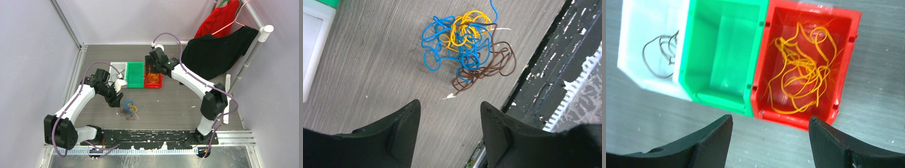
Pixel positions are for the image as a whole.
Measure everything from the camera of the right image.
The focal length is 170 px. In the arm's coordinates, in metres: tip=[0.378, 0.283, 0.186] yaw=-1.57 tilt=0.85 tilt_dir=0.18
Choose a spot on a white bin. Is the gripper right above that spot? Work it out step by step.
White bin: at (634, 39)
Where the gripper would land: (789, 104)
Error right in the picture ≈ -0.264 m
Error up in the picture ≈ 0.113 m
Picture right, in the arm's axes = (cos(yaw), sin(yaw)) = (cos(-1.57), sin(-1.57)) = (0.001, -1.000)
Picture up, in the arm's axes = (-sin(yaw), cos(yaw)) = (1.000, 0.001)
Move = error right · picture right + error up · picture up = -0.264 · (0.001, -1.000) + 0.113 · (1.000, 0.001) = (0.113, 0.264) m
New position = tip + move = (0.378, 0.283) + (0.113, 0.264) = (0.491, 0.547) m
Distance to move = √(0.113² + 0.264²) = 0.287 m
Lined up (within 0.02 m)? 0.287 ≥ 0.02, so no
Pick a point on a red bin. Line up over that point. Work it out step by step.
Red bin: at (849, 51)
Where the gripper would land: (789, 104)
Error right in the picture ≈ 0.084 m
Error up in the picture ≈ 0.074 m
Picture right, in the arm's axes = (cos(yaw), sin(yaw)) = (cos(-1.57), sin(-1.57)) = (0.001, -1.000)
Picture up, in the arm's axes = (-sin(yaw), cos(yaw)) = (1.000, 0.001)
Move = error right · picture right + error up · picture up = 0.084 · (0.001, -1.000) + 0.074 · (1.000, 0.001) = (0.074, -0.084) m
New position = tip + move = (0.378, 0.283) + (0.074, -0.084) = (0.452, 0.199) m
Distance to move = √(0.074² + (-0.084)²) = 0.112 m
Lined up already (within 0.02 m)? 0.112 ≥ 0.02, so no
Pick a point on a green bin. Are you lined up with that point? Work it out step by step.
Green bin: at (721, 51)
Where the gripper would land: (789, 104)
Error right in the picture ≈ -0.131 m
Error up in the picture ≈ 0.100 m
Picture right, in the arm's axes = (cos(yaw), sin(yaw)) = (cos(-1.57), sin(-1.57)) = (0.001, -1.000)
Picture up, in the arm's axes = (-sin(yaw), cos(yaw)) = (1.000, 0.001)
Move = error right · picture right + error up · picture up = -0.131 · (0.001, -1.000) + 0.100 · (1.000, 0.001) = (0.100, 0.131) m
New position = tip + move = (0.378, 0.283) + (0.100, 0.131) = (0.478, 0.414) m
Distance to move = √(0.100² + 0.131²) = 0.165 m
Lined up (within 0.02 m)? 0.165 ≥ 0.02, so no
